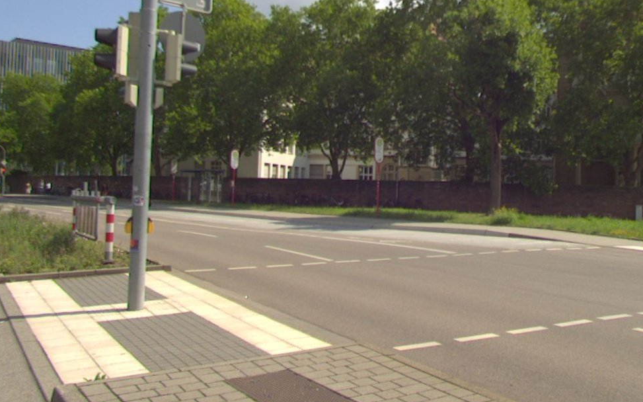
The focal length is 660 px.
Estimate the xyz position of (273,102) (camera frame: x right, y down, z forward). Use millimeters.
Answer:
(-3490, -7237, 49755)

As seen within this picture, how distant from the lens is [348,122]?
1857 inches

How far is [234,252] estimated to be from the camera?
14557 mm

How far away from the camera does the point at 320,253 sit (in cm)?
1440

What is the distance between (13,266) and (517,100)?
72.2 ft

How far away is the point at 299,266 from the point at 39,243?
5545 millimetres

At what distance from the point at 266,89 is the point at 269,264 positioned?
140ft

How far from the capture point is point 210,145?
6542cm

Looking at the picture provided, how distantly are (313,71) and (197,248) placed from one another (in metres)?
38.3

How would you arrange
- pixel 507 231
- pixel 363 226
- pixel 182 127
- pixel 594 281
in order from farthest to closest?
pixel 182 127, pixel 363 226, pixel 507 231, pixel 594 281

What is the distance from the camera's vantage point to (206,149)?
64.8 m

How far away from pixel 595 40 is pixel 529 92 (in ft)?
52.2

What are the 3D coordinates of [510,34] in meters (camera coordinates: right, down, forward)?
(7.60, -6.48, 25.56)

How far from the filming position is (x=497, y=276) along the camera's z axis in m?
10.8

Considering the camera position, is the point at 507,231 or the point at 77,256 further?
the point at 507,231

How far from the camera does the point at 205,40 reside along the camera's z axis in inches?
328

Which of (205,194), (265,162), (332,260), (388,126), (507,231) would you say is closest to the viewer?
(332,260)

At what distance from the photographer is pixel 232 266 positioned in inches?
480

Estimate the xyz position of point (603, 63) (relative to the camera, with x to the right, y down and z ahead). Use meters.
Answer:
(19.90, -9.37, 44.35)

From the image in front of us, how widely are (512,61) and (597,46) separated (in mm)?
16330

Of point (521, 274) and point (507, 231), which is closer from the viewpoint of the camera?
point (521, 274)

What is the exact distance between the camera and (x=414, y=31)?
54190mm

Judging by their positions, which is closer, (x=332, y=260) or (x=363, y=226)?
(x=332, y=260)
